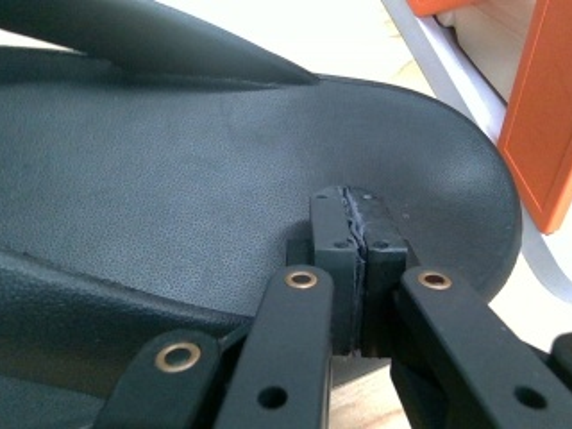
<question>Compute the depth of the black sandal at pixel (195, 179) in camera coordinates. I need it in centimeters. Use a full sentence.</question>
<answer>In camera coordinates, the black sandal at pixel (195, 179) has a depth of 10.5 cm.</answer>
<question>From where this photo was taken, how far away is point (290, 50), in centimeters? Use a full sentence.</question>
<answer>Point (290, 50) lies at roughly 16.5 cm from the camera.</answer>
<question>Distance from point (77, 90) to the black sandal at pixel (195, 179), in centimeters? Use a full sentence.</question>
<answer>In the real scene, the black sandal at pixel (195, 179) and point (77, 90) are separated by 3.9 cm, point to point.</answer>
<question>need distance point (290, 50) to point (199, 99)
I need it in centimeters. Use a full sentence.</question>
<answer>Point (290, 50) and point (199, 99) sit about 6.7 cm from each other.</answer>
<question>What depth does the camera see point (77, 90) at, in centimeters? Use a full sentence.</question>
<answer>The camera sees point (77, 90) at a depth of 10.5 cm.</answer>
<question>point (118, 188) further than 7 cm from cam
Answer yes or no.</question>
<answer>yes</answer>
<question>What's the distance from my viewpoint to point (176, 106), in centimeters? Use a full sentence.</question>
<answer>From where the picture was taken, point (176, 106) is about 11.2 cm away.</answer>
